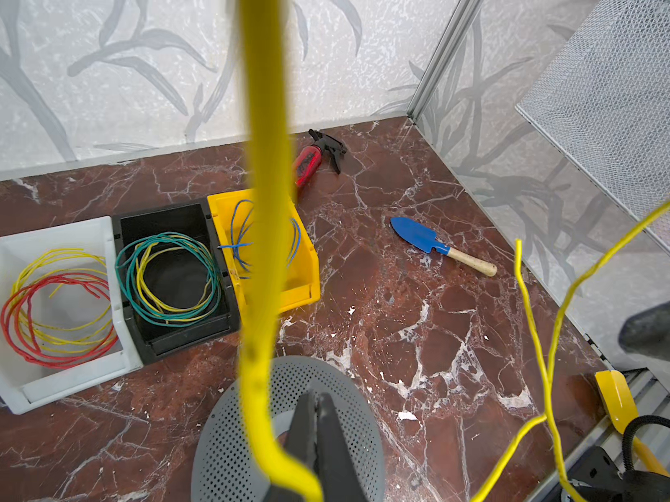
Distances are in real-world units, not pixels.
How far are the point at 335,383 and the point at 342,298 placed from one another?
15.2 centimetres

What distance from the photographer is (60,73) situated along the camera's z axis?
0.385 m

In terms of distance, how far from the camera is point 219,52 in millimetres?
472

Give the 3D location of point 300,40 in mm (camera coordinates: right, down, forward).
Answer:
(-66, -373, 528)

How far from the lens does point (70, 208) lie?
1.376ft

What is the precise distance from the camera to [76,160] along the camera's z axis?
480 mm

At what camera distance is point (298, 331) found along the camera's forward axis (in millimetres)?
424

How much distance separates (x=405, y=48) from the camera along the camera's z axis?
2.183ft

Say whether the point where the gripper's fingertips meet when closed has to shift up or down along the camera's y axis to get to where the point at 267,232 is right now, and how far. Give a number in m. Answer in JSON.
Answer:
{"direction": "up", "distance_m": 0.054}

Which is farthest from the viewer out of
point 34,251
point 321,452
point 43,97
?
point 43,97

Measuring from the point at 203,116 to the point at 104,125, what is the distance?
0.168 metres

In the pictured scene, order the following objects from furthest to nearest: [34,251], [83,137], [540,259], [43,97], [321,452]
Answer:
[540,259]
[83,137]
[43,97]
[34,251]
[321,452]

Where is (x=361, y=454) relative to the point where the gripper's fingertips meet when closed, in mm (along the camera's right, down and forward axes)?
(35, 158, 218)

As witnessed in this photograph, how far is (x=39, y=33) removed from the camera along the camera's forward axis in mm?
345

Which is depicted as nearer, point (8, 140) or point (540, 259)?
point (8, 140)

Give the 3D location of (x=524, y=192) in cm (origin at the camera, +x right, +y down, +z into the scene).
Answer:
(42.1, -12.2, 65.8)

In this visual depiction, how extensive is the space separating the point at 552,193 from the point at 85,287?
0.840 m

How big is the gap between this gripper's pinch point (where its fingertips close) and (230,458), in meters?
0.255

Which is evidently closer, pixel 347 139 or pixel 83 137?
pixel 83 137

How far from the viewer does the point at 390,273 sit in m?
0.520

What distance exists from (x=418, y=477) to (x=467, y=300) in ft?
0.926

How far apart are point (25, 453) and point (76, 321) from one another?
0.135 metres

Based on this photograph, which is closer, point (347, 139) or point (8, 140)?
point (8, 140)

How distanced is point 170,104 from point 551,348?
78.1cm

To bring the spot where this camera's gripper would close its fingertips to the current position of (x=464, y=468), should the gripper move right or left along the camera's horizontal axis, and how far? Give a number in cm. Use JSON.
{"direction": "right", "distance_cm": 18.2}

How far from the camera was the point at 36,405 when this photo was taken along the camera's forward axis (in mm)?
282

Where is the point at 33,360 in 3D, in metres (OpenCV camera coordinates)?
(-0.317, 0.108, 0.275)
